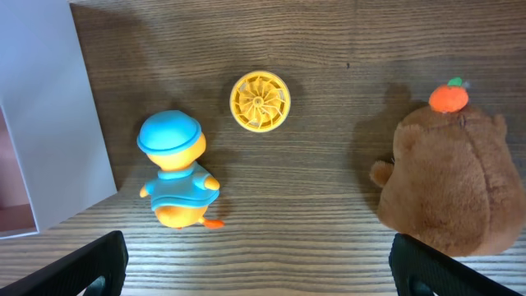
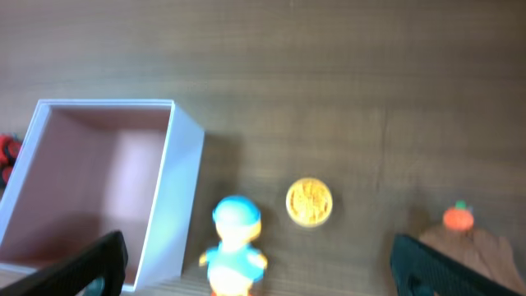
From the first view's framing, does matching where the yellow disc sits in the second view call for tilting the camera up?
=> yes
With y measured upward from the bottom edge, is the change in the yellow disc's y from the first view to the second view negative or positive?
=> negative
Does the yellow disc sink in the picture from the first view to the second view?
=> yes
